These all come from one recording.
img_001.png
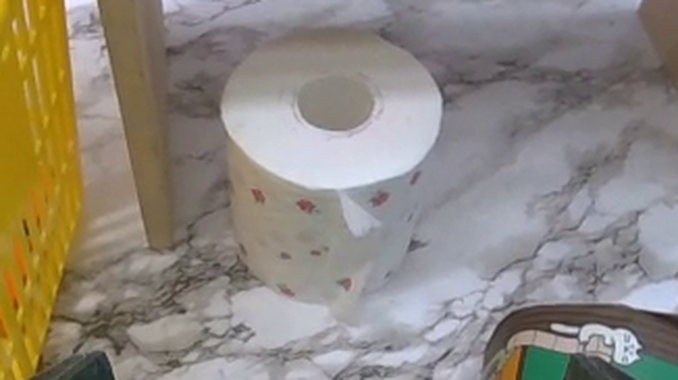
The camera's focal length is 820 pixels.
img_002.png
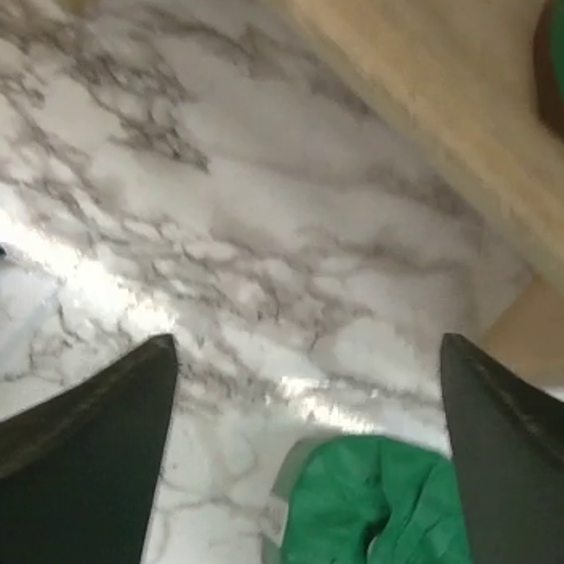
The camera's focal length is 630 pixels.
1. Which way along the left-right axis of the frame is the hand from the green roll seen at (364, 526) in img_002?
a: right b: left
b: left
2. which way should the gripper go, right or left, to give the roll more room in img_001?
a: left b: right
b: right
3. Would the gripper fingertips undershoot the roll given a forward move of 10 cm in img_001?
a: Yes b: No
a: Yes
